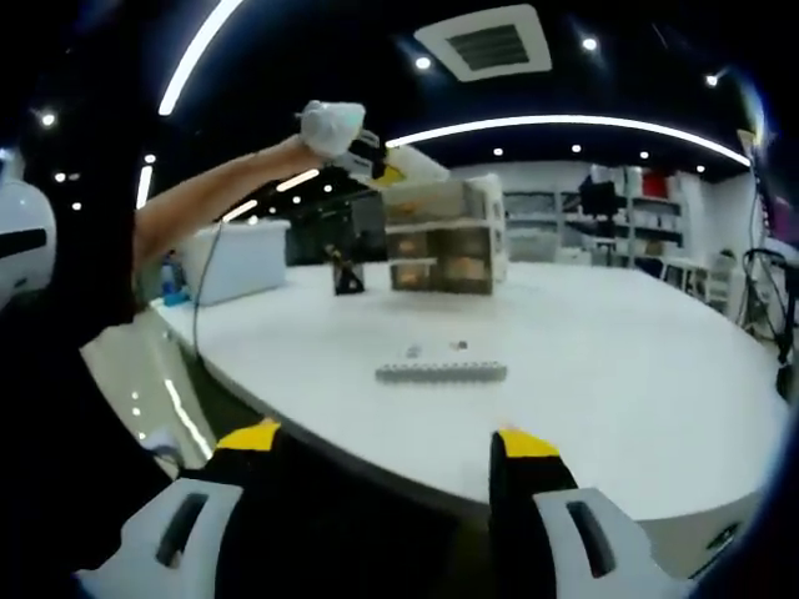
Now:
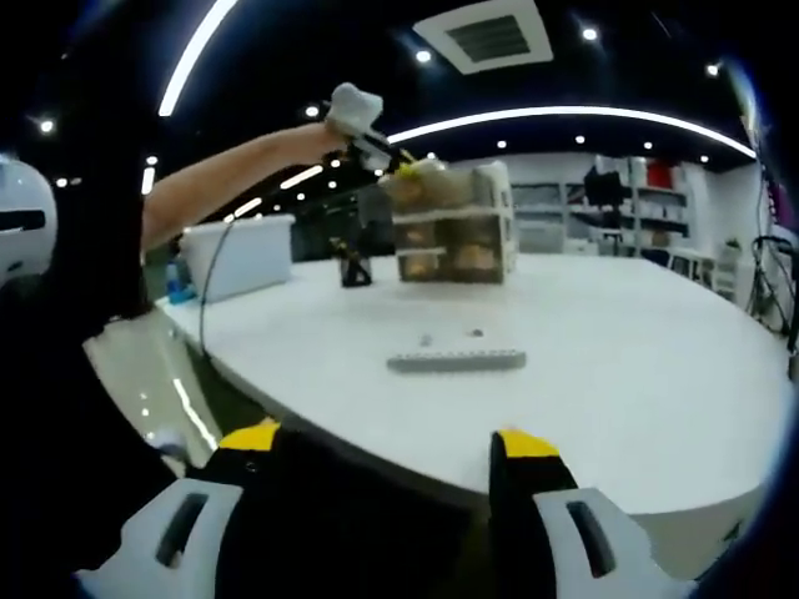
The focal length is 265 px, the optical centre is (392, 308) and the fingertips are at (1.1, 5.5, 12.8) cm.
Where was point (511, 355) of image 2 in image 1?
[492, 367]
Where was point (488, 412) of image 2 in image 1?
[474, 422]
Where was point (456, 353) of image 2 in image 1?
[442, 365]
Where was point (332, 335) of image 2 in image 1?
[325, 343]
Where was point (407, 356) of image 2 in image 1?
[394, 367]
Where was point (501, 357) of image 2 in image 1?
[484, 369]
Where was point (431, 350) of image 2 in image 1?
[418, 361]
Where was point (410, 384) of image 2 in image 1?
[398, 395]
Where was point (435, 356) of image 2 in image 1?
[422, 367]
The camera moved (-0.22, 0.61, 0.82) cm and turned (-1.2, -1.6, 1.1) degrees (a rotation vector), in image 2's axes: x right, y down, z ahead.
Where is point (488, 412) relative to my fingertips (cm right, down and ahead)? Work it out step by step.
Match in image 1: (474, 422)
Lens distortion: small
With the camera's turn undone = (474, 422) rotated by (1.2, 1.6, -1.1) degrees = (484, 415)
Disparity in x = 484 - 488 = -4 px, too small to triangulate
Estimated depth ≈ 14.8 cm
Right of the camera ≈ 6.0 cm
Down from the camera ≈ 6.5 cm
From the fingertips = (right, down, depth) - fingertips = (6.0, 6.5, 14.8) - (1.1, 5.5, 12.8) = (4.9, 1.0, 2.0) cm
Would closing now pinch that exact spot? no
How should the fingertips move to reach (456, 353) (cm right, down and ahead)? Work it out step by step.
Match in image 1: (442, 365)
Lens distortion: small
With the camera's turn undone = (442, 365) rotated by (1.2, 1.6, -1.1) degrees = (451, 358)
Disparity in x = 451 - 456 = -5 px, too small to triangulate
Estimated depth ≈ 20.5 cm
Right of the camera ≈ 5.1 cm
Down from the camera ≈ 3.6 cm
From the fingertips = (right, down, depth) - fingertips = (5.1, 3.6, 20.5) - (1.1, 5.5, 12.8) = (4.0, -1.9, 7.7) cm
Would closing now pinch that exact spot? no
